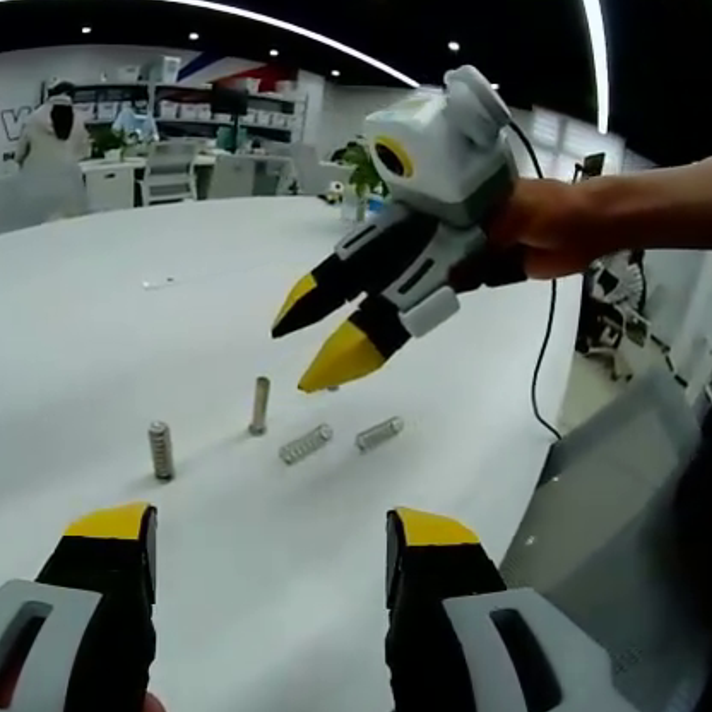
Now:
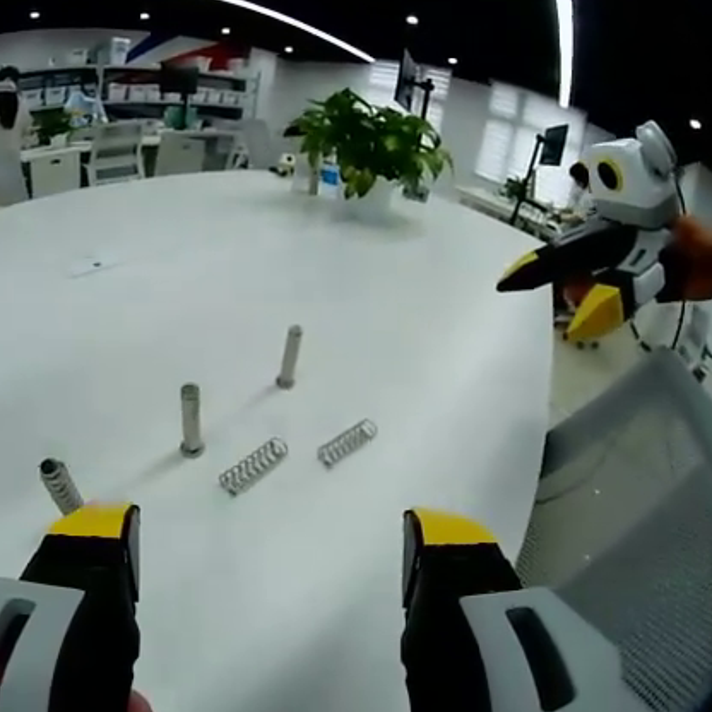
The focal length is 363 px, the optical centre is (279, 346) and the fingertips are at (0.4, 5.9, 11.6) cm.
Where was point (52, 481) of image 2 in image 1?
[158, 438]
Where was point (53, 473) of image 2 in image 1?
[161, 431]
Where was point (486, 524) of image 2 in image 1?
[470, 525]
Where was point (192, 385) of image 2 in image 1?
[264, 378]
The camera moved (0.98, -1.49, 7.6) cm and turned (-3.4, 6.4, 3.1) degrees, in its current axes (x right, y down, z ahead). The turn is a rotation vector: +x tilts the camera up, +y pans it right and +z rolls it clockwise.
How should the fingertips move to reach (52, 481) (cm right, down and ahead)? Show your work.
Match in image 1: (158, 438)
Lens distortion: too large to triangulate
Depth ≈ 15.0 cm
Right of the camera ≈ -11.7 cm
Down from the camera ≈ 6.9 cm
From the fingertips = (right, down, depth) − fingertips = (-11.7, 6.9, 15.0) − (0.4, 5.9, 11.6) = (-12.1, 1.0, 3.4) cm
If I closed now, would that point be between the fingertips? no
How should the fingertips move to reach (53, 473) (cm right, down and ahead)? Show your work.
Match in image 1: (161, 431)
Lens distortion: too large to triangulate
Depth ≈ 14.9 cm
Right of the camera ≈ -11.4 cm
Down from the camera ≈ 6.4 cm
From the fingertips = (right, down, depth) − fingertips = (-11.4, 6.4, 14.9) − (0.4, 5.9, 11.6) = (-11.8, 0.5, 3.3) cm
If I closed now, would that point be between the fingertips? no
